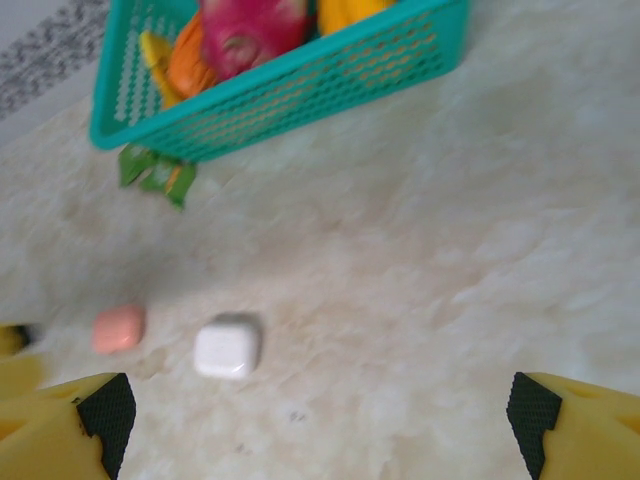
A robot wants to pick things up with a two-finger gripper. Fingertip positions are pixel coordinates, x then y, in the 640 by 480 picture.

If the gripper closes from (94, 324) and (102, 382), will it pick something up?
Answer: No

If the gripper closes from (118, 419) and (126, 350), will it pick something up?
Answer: No

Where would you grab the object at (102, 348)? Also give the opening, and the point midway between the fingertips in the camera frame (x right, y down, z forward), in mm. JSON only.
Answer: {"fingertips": [[121, 363], [126, 300]], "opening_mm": 63, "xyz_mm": [-199, 88, 396]}

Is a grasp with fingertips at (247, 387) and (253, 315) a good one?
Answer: Yes

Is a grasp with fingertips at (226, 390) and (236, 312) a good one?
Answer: Yes

